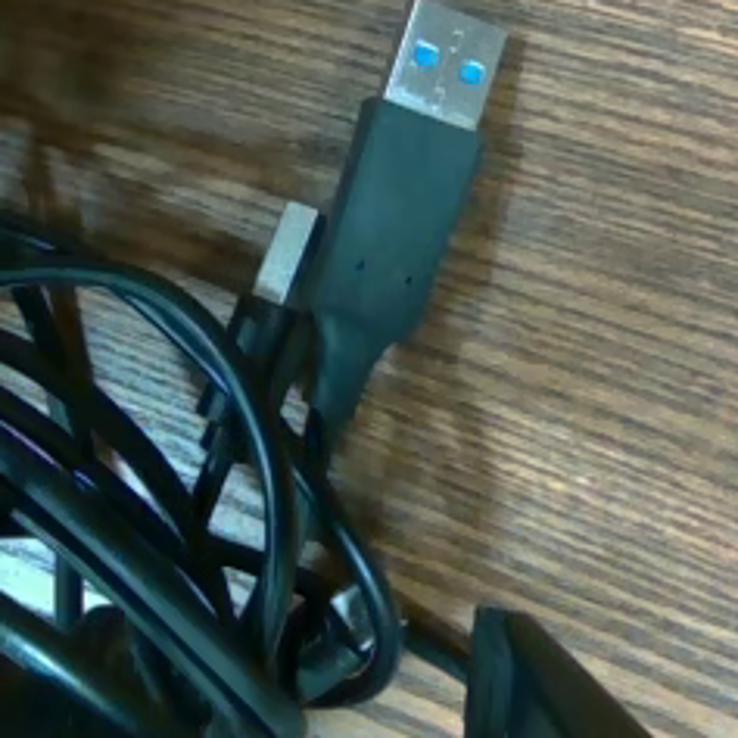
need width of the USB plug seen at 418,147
0.5 inches

